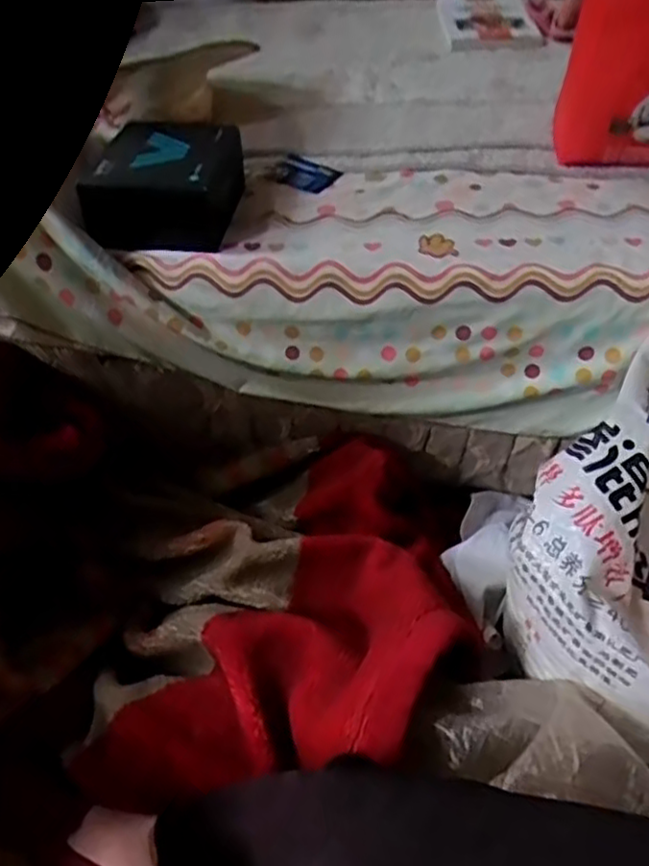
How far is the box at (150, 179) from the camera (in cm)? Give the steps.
Edges: (76, 185), (245, 185)
Actual size: about 20.9 cm
Size in the image = 245 - 76 = 169 px
Focal length: about 690 px
Distance = focal length * actual size / size in the image = 690 * 20.9 / 169 = 85.3 cm
